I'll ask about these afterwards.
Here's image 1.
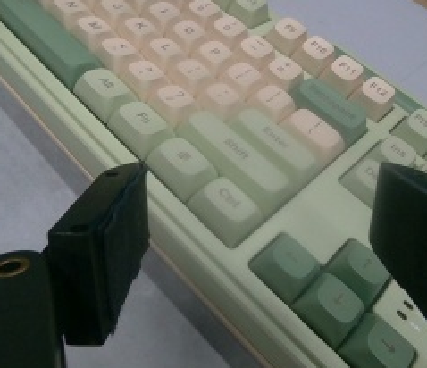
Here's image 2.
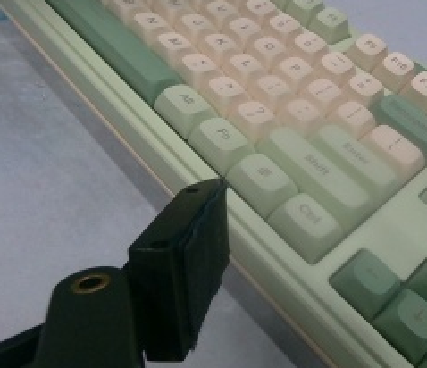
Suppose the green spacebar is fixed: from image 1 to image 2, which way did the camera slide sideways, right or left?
Left
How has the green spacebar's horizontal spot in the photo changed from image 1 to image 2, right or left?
Right
